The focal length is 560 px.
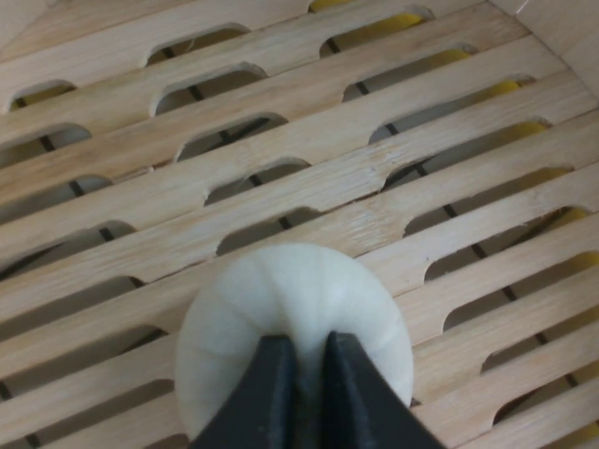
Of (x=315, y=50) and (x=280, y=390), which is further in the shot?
(x=315, y=50)

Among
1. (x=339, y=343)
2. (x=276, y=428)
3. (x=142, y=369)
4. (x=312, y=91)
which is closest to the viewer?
(x=276, y=428)

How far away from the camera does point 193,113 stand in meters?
0.156

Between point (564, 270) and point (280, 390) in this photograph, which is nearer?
point (280, 390)

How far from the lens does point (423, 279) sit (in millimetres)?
151

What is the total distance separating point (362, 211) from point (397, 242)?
0.012 metres

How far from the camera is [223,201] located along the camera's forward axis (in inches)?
5.90

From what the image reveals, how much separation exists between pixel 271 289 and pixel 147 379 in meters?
0.044

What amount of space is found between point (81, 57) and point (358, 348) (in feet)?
0.372

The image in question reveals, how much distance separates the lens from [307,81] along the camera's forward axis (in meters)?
0.161

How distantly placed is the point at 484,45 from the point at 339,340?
0.109 meters

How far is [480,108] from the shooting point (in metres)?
0.164

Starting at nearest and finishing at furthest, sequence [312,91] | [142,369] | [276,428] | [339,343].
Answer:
1. [276,428]
2. [339,343]
3. [142,369]
4. [312,91]

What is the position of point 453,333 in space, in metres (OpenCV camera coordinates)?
(0.040, 0.029, 0.149)

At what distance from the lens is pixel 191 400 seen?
4.56 inches

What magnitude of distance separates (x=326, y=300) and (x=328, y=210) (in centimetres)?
3.9

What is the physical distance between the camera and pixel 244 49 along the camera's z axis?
16.4 cm

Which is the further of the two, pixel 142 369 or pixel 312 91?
pixel 312 91

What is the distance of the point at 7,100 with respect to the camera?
0.154 metres

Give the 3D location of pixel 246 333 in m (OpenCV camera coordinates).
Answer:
(-0.011, 0.023, 0.117)

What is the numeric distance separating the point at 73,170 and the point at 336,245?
73mm

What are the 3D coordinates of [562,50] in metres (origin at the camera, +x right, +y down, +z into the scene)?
(0.078, -0.051, 0.171)

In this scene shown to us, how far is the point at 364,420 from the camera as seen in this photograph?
0.083 metres
